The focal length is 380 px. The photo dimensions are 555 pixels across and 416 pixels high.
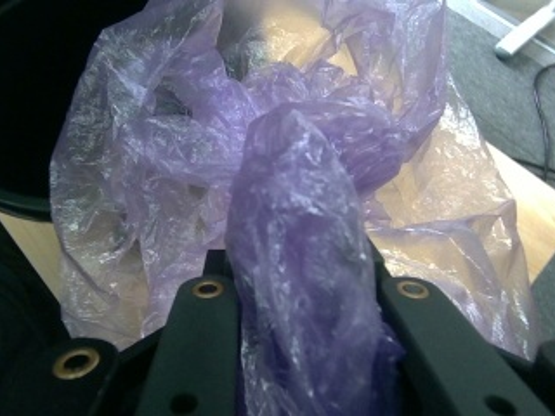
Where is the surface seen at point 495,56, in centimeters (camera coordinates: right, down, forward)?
(85.3, -59.7, 153.1)

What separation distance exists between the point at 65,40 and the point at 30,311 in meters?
0.328

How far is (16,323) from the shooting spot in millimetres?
437

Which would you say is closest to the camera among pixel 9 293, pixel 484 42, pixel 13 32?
pixel 13 32

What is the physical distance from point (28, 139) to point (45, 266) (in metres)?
0.194

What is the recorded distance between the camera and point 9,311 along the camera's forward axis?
0.441 metres

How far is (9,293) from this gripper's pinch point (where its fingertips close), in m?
0.494

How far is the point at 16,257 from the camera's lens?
0.487 metres

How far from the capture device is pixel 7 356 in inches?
16.41

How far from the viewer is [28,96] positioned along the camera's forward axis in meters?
0.335

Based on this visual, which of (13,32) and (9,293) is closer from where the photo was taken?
(13,32)

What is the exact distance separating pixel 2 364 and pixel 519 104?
1.676 meters

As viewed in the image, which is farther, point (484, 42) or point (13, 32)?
point (484, 42)

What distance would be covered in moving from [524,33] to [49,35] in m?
1.766

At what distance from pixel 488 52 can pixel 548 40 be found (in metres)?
0.261

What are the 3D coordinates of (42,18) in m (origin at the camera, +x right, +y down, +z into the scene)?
(-0.209, -0.169, 0.320)

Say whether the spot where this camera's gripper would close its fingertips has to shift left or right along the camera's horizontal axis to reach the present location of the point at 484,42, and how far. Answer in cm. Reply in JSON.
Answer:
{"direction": "right", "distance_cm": 82.8}

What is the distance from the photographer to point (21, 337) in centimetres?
43.1

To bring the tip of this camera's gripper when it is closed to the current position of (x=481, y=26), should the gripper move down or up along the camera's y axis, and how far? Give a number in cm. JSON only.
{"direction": "up", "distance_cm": 75.2}

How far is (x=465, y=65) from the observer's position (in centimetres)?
150.2

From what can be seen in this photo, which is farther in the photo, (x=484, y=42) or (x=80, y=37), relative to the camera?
(x=484, y=42)

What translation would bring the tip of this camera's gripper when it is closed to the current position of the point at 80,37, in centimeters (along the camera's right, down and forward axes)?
(-19.2, -17.2, 23.8)

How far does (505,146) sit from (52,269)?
1.427 m

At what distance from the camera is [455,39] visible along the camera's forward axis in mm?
1558

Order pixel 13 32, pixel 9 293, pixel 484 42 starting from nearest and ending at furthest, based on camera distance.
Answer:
pixel 13 32 → pixel 9 293 → pixel 484 42

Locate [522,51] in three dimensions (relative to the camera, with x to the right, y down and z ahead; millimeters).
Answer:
(970, -623, 1551)

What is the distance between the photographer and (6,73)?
0.312 meters
